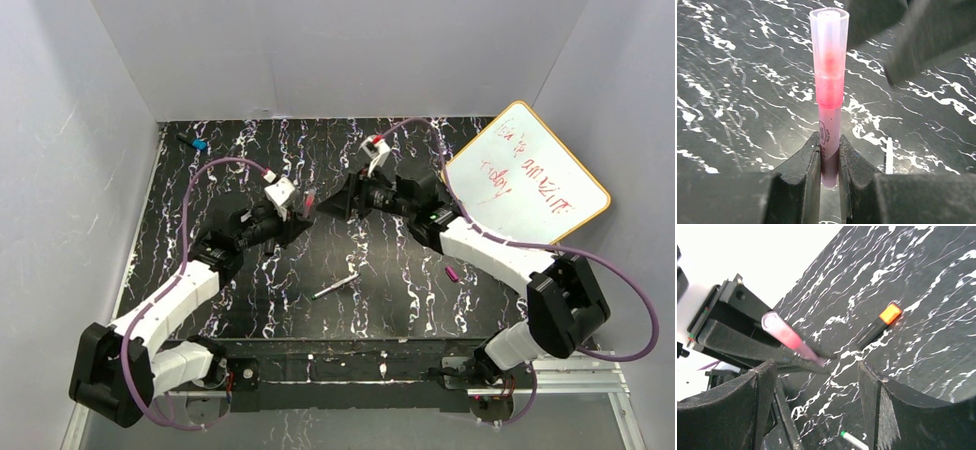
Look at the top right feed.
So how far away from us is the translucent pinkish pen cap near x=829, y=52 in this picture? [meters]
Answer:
Approximately 0.072 meters.
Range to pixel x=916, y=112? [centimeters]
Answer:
35.6 centimeters.
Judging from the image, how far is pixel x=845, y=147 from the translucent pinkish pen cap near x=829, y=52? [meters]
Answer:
0.057 meters or so.
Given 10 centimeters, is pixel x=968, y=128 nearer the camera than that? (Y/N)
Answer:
N
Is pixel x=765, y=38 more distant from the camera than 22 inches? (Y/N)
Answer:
N
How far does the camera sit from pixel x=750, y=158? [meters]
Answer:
Roughly 0.313 meters from the viewpoint.
